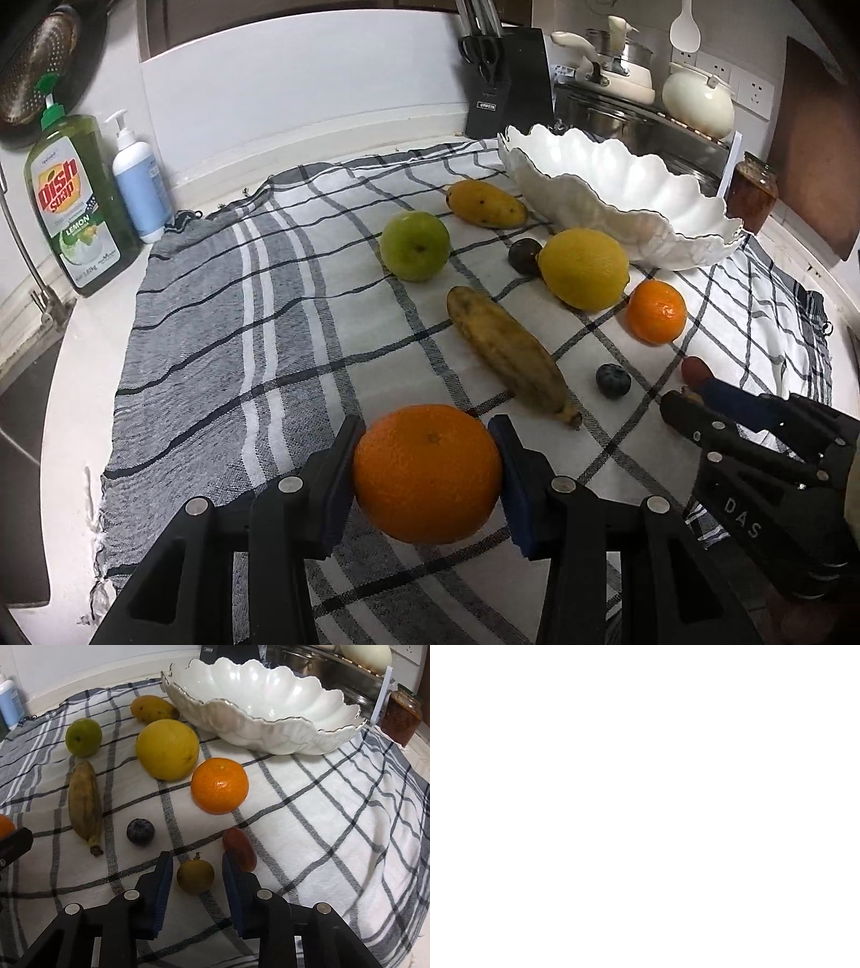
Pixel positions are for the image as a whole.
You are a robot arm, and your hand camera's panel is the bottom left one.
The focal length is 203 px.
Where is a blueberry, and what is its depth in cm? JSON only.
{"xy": [141, 832], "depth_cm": 14.0}
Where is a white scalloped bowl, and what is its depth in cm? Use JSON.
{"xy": [263, 709], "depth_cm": 29.3}
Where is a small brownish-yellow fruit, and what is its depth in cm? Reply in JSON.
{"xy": [195, 876], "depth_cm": 11.6}
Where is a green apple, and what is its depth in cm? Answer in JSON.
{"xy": [83, 737], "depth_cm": 19.7}
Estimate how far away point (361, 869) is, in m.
0.124
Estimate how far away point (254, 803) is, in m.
0.173
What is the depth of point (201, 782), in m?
0.152
